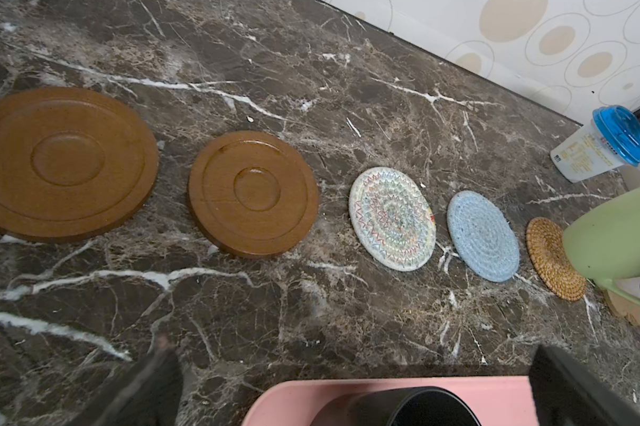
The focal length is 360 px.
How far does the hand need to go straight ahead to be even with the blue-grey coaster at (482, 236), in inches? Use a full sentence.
Measured along the approach axis, the fingertips are short of the blue-grey coaster at (482, 236) by 10.9 inches.
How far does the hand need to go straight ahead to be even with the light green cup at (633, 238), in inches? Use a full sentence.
Measured along the approach axis, the fingertips are short of the light green cup at (633, 238) by 9.0 inches.
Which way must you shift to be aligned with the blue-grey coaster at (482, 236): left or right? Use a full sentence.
With respect to the fingers, the blue-grey coaster at (482, 236) is located on the right.
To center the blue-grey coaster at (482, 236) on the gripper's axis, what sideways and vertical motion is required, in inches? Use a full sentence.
Aligning the claw with the blue-grey coaster at (482, 236) in the gripper frame takes 5.9 inches right and 6.7 inches down.
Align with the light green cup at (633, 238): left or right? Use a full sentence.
To line up with the light green cup at (633, 238), the gripper must shift right.
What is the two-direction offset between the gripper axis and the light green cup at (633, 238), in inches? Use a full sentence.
The sideways and vertical offset from the gripper's axis to the light green cup at (633, 238) is 11.1 inches right and 5.3 inches down.
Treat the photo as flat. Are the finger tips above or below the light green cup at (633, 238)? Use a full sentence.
The finger tips appear below the light green cup at (633, 238) in the photo.
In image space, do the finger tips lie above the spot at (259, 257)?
No.
